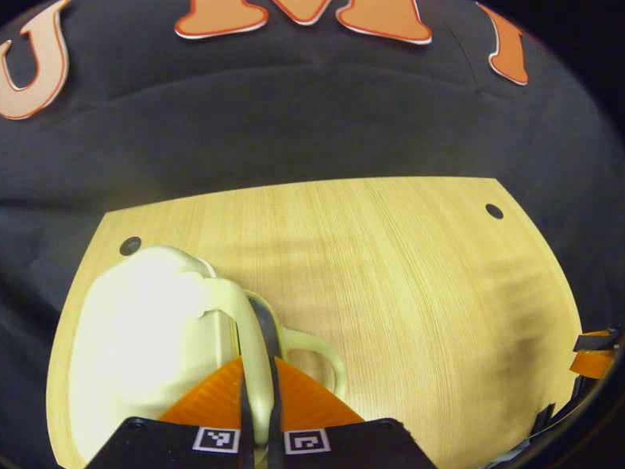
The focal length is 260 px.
- Next: the spot at (134,140) or the spot at (353,225), which is closer to the camera?
- the spot at (134,140)
- How far is the spot at (198,204) from me, looking through this camera?
- 51.9 cm
- Quick one: depth of the spot at (381,338)?
- 32.8 cm
- Estimate depth: the spot at (86,92).
- 20.4 cm
